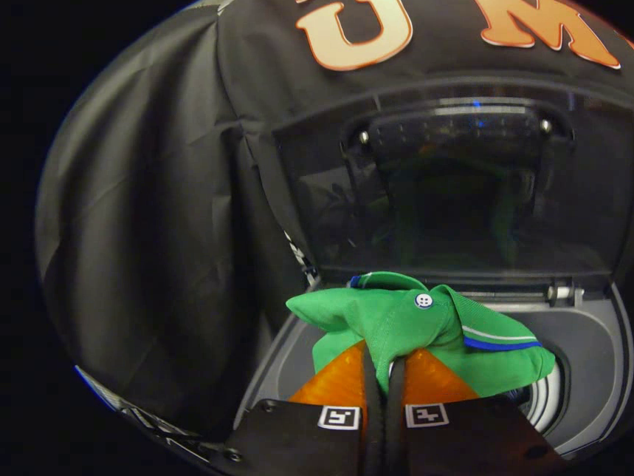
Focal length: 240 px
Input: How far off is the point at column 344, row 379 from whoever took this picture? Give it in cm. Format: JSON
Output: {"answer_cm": 9.1}
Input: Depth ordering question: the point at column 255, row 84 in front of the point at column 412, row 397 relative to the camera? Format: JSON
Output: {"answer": false}
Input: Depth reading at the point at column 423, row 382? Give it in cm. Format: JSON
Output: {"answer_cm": 7.8}
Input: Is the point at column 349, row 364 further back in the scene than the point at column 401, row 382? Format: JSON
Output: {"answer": true}
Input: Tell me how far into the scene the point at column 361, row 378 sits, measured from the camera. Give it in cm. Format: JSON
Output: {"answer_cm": 9.0}
